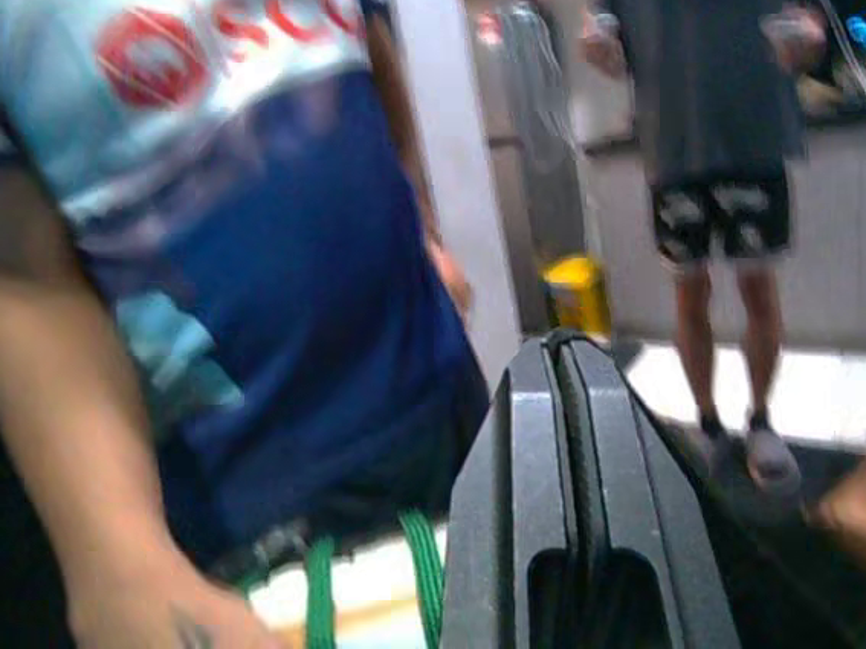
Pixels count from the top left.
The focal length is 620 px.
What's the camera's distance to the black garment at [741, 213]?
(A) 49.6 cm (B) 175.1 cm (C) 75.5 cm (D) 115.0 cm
D
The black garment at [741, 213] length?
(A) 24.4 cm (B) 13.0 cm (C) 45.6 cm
A
